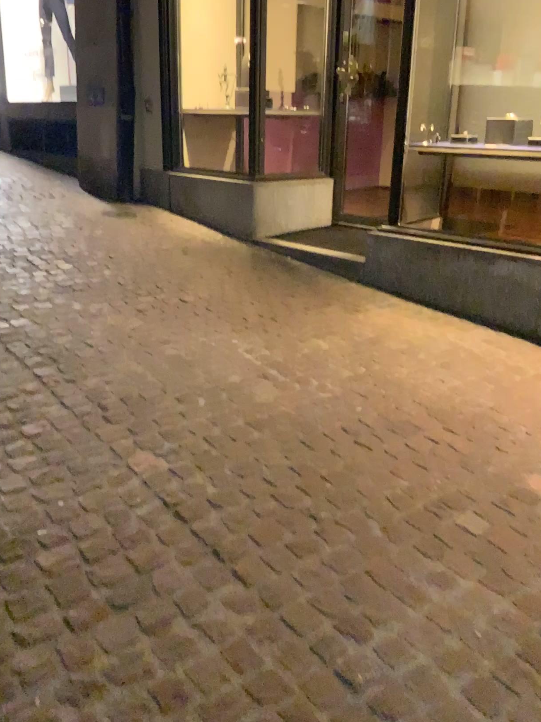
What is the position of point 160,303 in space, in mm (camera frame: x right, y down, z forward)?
(-622, -322, 3965)

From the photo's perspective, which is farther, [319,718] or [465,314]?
[465,314]

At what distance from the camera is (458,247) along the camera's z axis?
4142 millimetres

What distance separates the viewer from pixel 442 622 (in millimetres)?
1846

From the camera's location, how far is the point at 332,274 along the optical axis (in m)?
4.85

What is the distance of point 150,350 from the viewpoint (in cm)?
332

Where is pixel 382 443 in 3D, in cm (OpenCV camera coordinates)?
(42, 31, 267)

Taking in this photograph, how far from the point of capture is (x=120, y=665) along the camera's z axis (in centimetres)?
163

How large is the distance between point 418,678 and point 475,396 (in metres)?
1.66

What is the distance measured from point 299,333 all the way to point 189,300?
2.47ft

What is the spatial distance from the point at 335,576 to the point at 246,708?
20.3 inches

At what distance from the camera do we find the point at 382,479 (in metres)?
2.44

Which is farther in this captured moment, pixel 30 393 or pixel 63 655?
pixel 30 393

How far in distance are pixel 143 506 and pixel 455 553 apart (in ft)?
3.13

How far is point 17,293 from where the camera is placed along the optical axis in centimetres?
390

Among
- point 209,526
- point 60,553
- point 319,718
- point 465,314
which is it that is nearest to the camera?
point 319,718

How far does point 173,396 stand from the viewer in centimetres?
289

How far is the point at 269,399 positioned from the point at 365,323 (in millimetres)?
1195

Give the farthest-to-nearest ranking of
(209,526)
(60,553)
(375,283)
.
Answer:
(375,283) → (209,526) → (60,553)

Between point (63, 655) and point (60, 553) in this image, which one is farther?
point (60, 553)

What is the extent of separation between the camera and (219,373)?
3141 mm

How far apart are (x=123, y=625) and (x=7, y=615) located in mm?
281

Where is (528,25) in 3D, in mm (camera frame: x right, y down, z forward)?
(1597, -2079, 4334)
